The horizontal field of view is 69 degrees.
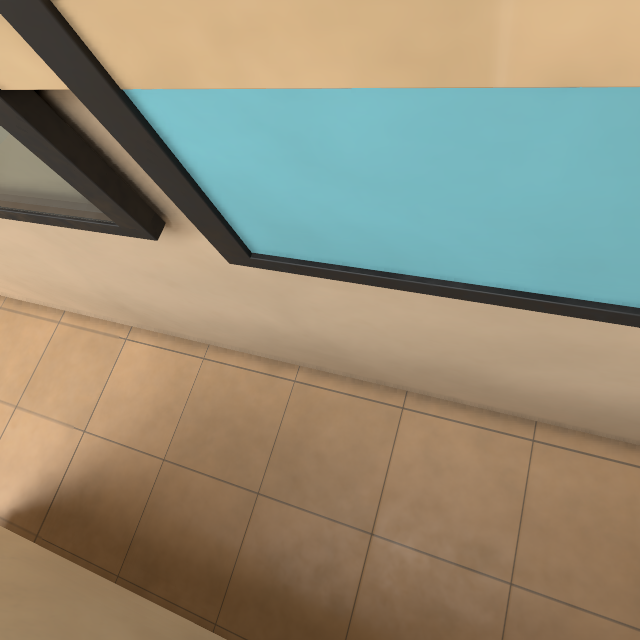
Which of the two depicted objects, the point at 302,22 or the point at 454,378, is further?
the point at 454,378

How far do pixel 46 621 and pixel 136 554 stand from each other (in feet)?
1.282

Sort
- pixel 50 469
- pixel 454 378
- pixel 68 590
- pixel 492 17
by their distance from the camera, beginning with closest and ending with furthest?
pixel 492 17
pixel 454 378
pixel 68 590
pixel 50 469

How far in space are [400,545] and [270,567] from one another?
345mm

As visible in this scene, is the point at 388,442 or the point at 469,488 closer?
the point at 469,488

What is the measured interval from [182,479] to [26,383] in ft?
2.501

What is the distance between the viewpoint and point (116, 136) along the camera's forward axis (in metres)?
0.443

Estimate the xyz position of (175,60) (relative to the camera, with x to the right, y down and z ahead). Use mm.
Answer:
(-106, -190, 338)

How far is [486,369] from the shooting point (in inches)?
35.47

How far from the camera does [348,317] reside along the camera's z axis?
33.83 inches

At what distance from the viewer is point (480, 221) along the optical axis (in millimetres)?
410

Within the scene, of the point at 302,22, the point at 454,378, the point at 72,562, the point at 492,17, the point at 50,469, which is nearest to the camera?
the point at 492,17

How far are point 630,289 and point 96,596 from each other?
4.244 feet

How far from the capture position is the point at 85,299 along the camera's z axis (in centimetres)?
144.1

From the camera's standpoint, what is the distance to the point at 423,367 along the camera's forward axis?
3.344ft

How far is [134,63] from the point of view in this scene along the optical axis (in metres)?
0.354

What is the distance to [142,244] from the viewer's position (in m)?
0.825

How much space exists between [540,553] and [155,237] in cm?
106.1

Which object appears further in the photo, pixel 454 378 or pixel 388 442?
pixel 388 442

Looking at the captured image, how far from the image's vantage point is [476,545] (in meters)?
1.097

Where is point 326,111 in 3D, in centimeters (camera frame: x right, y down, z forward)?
(0.5, -15.4, 34.2)

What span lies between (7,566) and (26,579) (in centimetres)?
8.2

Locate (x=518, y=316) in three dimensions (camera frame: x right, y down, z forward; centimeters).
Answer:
(27.6, -0.5, 64.2)
